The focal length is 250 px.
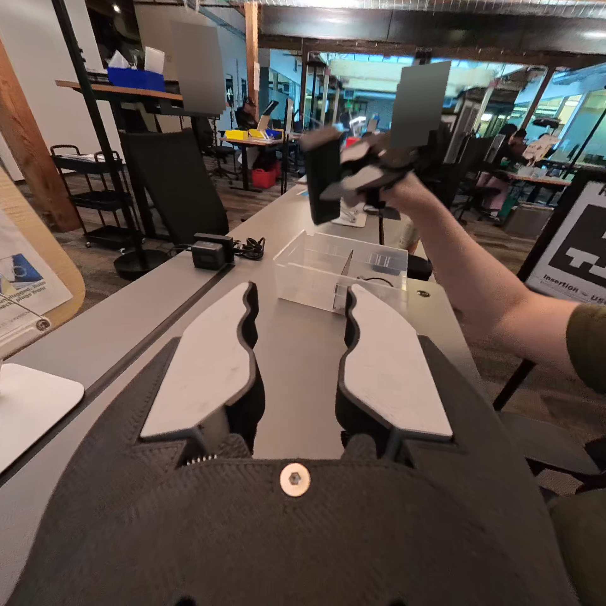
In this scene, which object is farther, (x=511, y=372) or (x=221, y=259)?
(x=511, y=372)

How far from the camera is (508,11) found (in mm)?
3804

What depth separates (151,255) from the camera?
2.026 meters

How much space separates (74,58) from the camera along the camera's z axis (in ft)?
4.157

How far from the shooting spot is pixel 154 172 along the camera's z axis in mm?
816

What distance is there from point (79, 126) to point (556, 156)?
8.117 meters

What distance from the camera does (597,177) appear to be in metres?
0.544

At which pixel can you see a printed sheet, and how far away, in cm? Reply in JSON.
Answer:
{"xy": [23, 285], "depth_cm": 27.2}

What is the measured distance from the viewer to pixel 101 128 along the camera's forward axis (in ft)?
4.761

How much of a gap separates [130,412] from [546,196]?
5701 millimetres

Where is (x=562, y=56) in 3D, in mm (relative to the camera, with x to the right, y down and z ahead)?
(4592, -4363, 4497)

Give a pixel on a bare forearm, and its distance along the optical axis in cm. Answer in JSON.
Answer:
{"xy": [475, 278], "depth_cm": 40.8}

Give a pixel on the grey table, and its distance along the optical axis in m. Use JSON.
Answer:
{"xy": [164, 311], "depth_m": 0.523}

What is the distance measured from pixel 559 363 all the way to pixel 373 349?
1.392ft

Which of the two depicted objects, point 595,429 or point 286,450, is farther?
point 595,429

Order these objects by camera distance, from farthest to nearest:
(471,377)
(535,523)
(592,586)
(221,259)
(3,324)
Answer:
(221,259) > (471,377) > (592,586) > (3,324) > (535,523)

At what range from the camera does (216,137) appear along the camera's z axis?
4.423 m

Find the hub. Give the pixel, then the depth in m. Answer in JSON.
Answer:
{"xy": [323, 177], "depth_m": 0.363}

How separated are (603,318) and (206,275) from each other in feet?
2.339

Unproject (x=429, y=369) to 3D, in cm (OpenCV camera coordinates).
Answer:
(3.9, 2.1, 7.8)

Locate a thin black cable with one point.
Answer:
[377, 280]

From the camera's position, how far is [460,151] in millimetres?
1579

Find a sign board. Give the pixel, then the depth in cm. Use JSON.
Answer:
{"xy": [577, 249], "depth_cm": 59.8}
